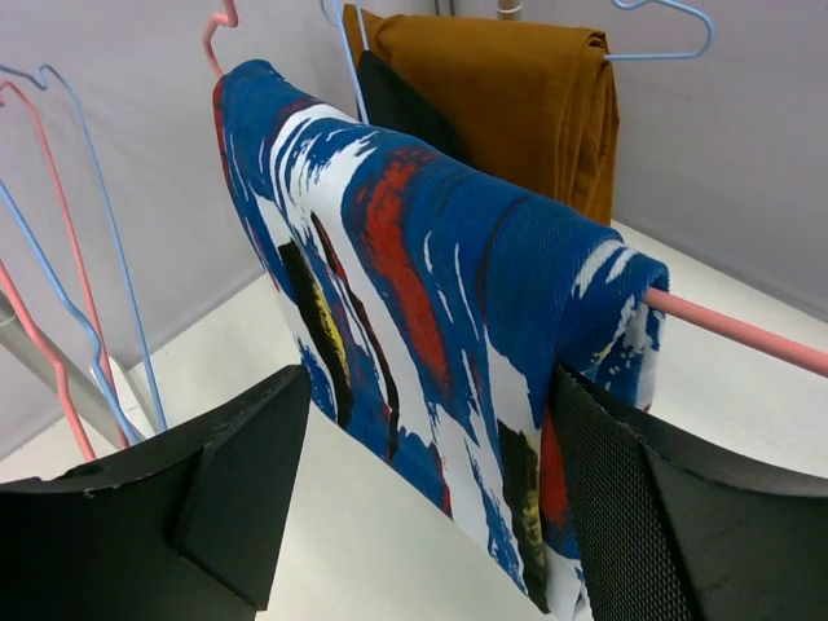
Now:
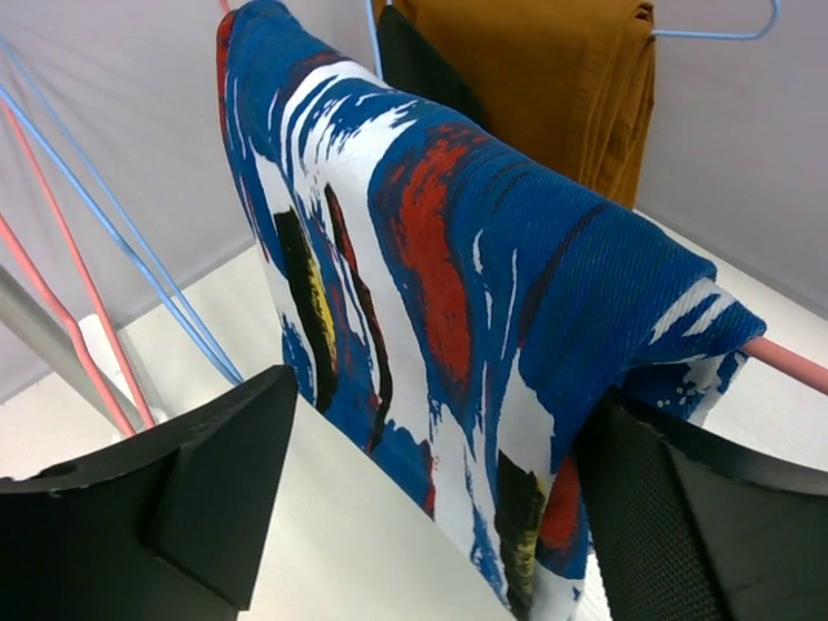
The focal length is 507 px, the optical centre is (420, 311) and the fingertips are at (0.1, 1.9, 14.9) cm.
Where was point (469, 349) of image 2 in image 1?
[442, 347]
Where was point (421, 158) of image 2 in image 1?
[379, 179]
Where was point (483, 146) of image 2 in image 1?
[430, 163]
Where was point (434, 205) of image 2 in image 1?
[391, 216]
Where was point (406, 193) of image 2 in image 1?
[370, 210]
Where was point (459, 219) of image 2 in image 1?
[412, 225]
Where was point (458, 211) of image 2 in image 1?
[410, 219]
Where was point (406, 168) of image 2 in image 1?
[368, 189]
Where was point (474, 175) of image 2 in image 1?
[422, 187]
